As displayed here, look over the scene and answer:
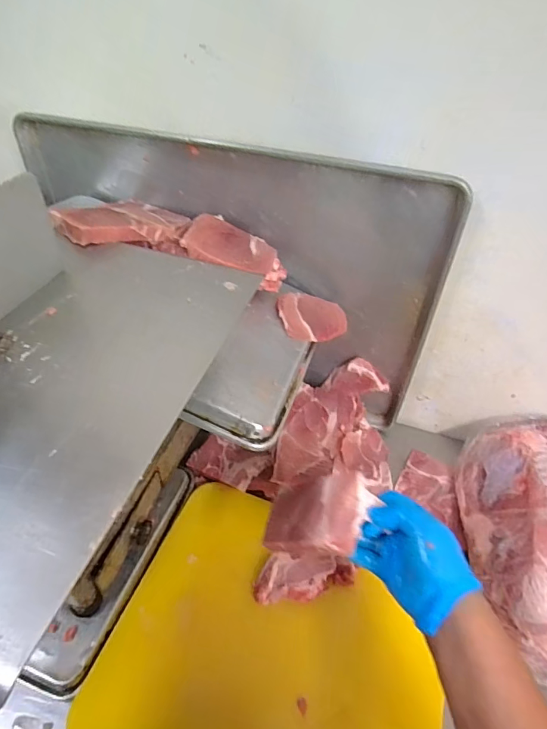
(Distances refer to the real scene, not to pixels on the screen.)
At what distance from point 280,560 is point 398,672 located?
183 mm

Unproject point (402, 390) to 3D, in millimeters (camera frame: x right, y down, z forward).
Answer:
(216, 43, 737)

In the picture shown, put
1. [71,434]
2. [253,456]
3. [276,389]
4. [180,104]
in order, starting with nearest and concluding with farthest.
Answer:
[71,434] < [276,389] < [180,104] < [253,456]

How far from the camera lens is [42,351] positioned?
0.39 meters

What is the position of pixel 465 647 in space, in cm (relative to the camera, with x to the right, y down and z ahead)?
(15.8, 23.4, 36.3)

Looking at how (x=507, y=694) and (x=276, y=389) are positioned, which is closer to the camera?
(x=507, y=694)

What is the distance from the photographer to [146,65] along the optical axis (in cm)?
55.9

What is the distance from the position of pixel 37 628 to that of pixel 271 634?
1.267 ft

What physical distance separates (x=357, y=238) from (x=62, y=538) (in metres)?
0.53

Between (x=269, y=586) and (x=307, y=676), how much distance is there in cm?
10.4

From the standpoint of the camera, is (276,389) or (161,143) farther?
(161,143)

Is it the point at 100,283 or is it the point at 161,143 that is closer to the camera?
the point at 100,283

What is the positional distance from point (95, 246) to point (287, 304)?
10.11 inches

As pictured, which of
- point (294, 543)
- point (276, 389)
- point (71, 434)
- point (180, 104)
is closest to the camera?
point (71, 434)

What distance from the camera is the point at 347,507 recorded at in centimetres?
44.6

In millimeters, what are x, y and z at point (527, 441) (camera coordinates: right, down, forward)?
(380, 115, 657)

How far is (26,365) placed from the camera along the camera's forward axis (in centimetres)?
37.5

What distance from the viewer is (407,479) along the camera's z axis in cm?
71.7

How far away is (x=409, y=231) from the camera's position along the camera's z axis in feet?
1.96

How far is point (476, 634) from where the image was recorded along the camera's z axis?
1.186 feet

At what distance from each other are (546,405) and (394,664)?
1.481ft

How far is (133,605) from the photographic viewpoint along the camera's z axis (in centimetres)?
56.4

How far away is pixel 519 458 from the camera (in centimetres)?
63.9
